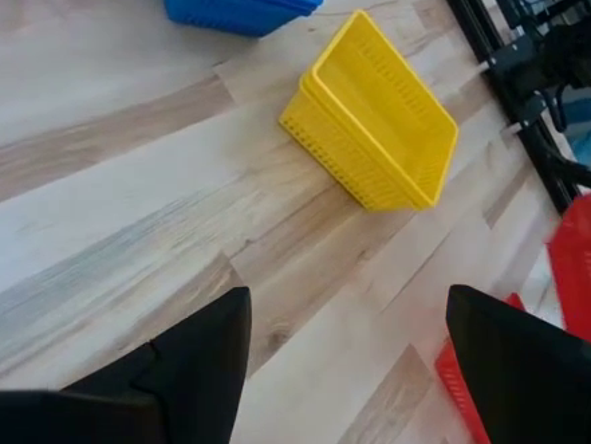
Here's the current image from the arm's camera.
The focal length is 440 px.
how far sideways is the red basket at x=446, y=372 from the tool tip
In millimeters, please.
right: 121 millimeters

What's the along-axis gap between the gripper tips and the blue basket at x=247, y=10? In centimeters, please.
27.1 centimeters

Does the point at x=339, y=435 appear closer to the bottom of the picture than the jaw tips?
yes

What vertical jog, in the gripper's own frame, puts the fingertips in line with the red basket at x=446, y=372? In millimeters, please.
down: 212 millimeters

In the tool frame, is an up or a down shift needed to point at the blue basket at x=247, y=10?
up

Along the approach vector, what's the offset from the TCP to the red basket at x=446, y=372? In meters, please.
0.247 meters

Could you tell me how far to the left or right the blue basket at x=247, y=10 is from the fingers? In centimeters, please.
left: 5.9 centimeters

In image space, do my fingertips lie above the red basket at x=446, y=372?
yes

